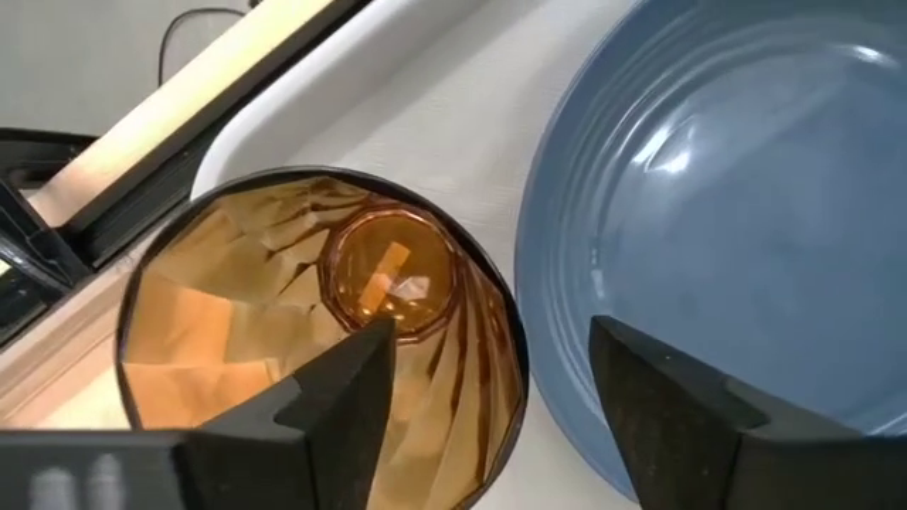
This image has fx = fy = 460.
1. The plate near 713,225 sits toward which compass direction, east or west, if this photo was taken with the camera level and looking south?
west
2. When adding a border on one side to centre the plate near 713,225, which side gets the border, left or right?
right
